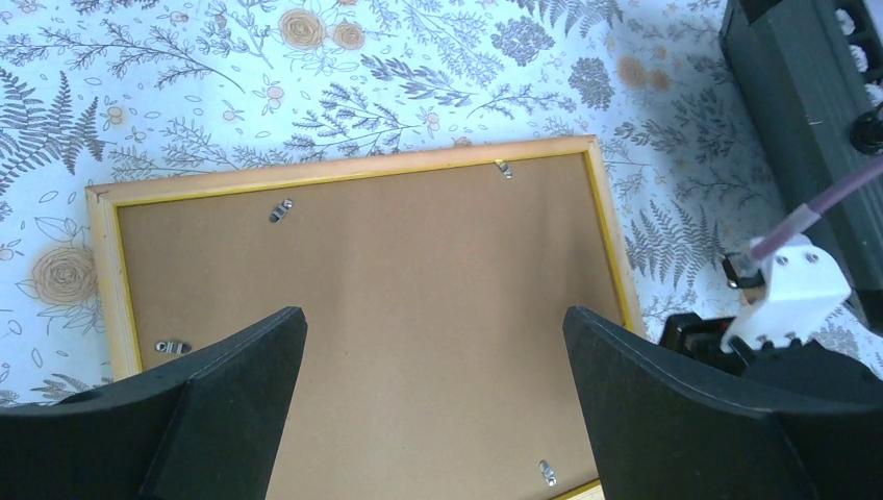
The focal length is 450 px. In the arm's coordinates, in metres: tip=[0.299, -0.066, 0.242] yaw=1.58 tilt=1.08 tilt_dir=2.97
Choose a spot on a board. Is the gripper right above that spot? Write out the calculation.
Board: at (433, 255)
Spot straight below the gripper: (347, 325)
Gap right in the image ≈ 0.073 m
Gap up in the image ≈ 0.062 m
Image right, in the arm's axes = (cos(yaw), sin(yaw)) = (cos(1.58), sin(1.58)) = (-0.009, 1.000)
Image up, in the arm's axes = (-sin(yaw), cos(yaw)) = (-1.000, -0.009)
Move = gap right × image right + gap up × image up = 0.073 × (-0.009, 1.000) + 0.062 × (-1.000, -0.009) = (-0.063, 0.072) m
New position = tip + move = (0.299, -0.066) + (-0.063, 0.072) = (0.236, 0.006) m
Length of the move = √((-0.063)² + 0.072²) = 0.096 m
Lined up (within 0.02 m)? 0.096 ≥ 0.02, so no
